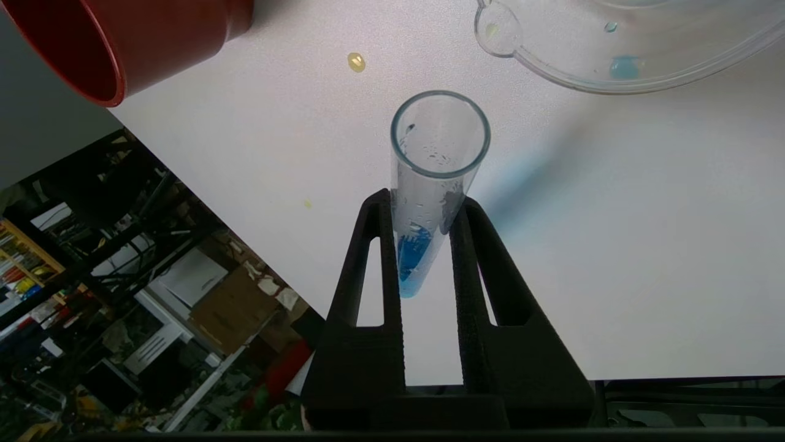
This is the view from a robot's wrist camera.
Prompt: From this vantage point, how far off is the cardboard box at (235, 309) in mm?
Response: 2293 mm

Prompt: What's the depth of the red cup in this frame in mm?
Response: 162 mm

